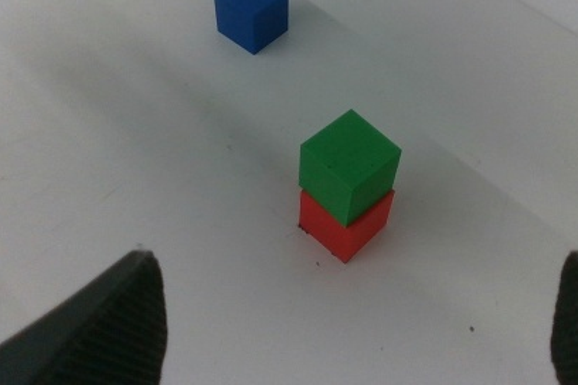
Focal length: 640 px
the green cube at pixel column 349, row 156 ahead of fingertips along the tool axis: 295 mm
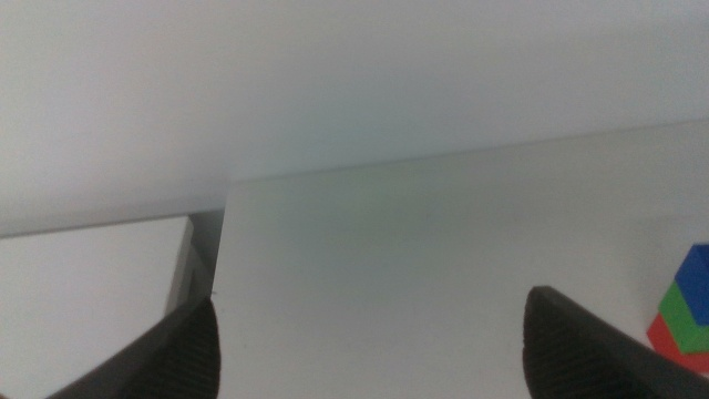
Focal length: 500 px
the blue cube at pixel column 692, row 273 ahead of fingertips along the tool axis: 284 mm
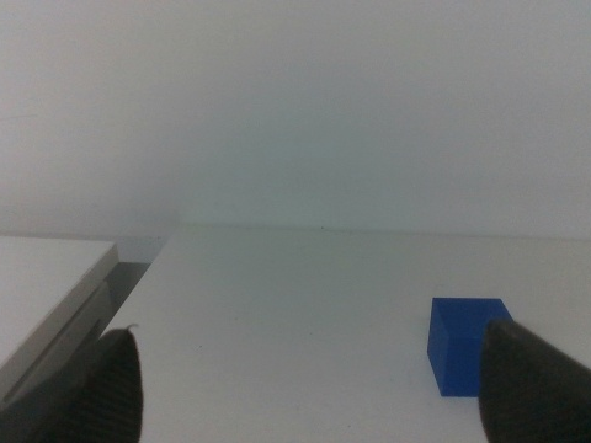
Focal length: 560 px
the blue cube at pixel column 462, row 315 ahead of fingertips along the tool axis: 251 mm
